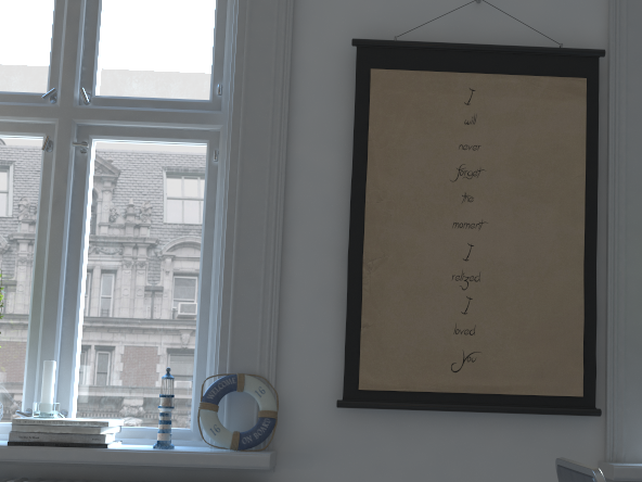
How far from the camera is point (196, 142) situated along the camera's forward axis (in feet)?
10.3

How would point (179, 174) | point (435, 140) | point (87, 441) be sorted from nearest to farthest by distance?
1. point (87, 441)
2. point (435, 140)
3. point (179, 174)

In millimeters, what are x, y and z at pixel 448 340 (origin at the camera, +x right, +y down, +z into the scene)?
(383, 298, 2861)

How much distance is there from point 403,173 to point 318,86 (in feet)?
1.29

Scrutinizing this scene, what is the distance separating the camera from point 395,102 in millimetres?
2973

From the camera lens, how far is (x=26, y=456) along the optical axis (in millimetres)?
2715

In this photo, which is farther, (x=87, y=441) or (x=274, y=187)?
(x=274, y=187)

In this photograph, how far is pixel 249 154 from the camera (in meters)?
3.00

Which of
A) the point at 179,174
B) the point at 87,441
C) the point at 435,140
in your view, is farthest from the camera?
the point at 179,174

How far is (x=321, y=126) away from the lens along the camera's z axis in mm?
3022

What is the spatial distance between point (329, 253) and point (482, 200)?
50 centimetres

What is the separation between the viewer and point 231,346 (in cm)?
290

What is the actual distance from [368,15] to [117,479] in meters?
1.61

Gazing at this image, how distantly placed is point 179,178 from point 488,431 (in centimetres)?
126

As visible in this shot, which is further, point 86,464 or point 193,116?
point 193,116

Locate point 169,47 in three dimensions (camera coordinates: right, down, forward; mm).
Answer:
(-489, -629, 3217)

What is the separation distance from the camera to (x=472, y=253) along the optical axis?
2.89 metres

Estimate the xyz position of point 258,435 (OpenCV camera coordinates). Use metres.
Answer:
(-0.18, 0.57, 2.79)

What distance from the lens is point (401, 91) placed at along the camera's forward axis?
2.98 meters

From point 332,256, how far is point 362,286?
14cm

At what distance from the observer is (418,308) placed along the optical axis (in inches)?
113

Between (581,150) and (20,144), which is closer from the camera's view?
(581,150)

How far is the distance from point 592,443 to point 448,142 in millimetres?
1013
